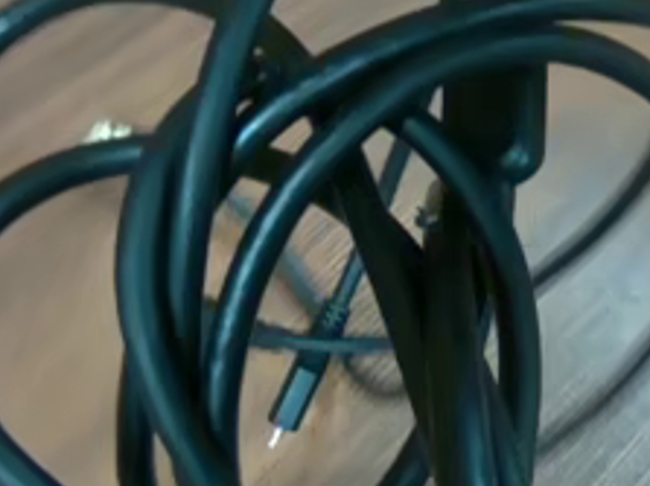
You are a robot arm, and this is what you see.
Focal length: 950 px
(1) distance from the spot at pixel [447, 245] to the spot at pixel [1, 123]? I need it in inches. Reply in plain English.
Solution: Best guess: 10.6 inches.
(2) i need the depth for the spot at pixel [546, 356]
I need it in inches. Reply in plain English.
Solution: Maybe 13.8 inches.
(3) Depth estimate for the spot at pixel [447, 245], please. I need it in inches. Reply in plain English.
Solution: 4.6 inches or so.
(4) How far from the spot at pixel [639, 371] is the spot at pixel [190, 452]? I need it in inches. Reply in plain English.
Solution: ~10.9 inches
(5) Depth estimate for the spot at pixel [639, 371], please. I need it in inches. Reply in plain English.
Solution: It's 13.9 inches away.
(6) Tell me the distance between the camera and the spot at pixel [100, 234]. I need it in inches. Reply in plain English.
Solution: Estimated at 13.5 inches.
